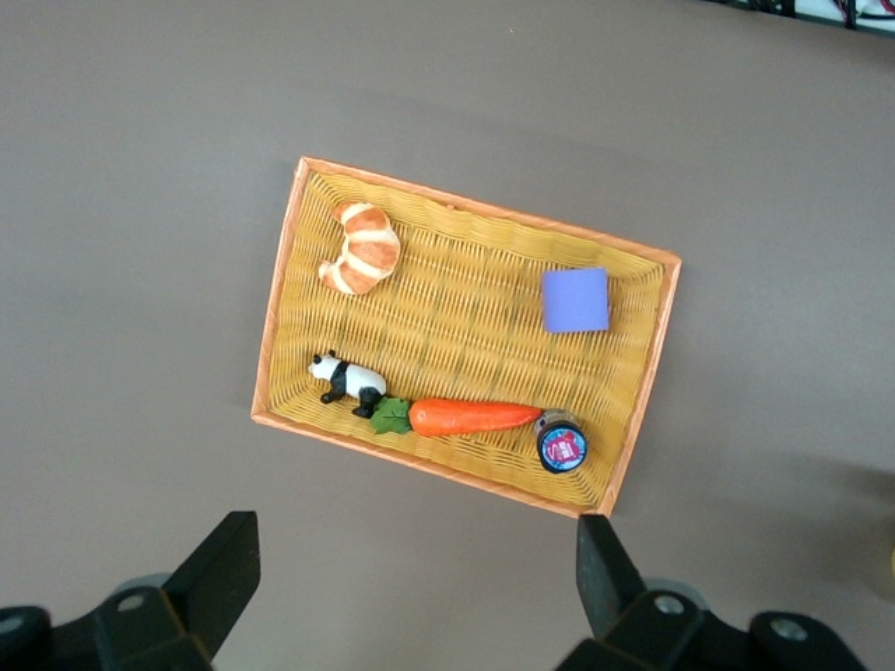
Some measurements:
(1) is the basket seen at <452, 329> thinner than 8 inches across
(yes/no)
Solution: No
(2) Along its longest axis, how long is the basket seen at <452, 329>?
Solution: 15.6 inches
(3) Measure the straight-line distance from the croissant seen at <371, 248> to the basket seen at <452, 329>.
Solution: 5.0 inches
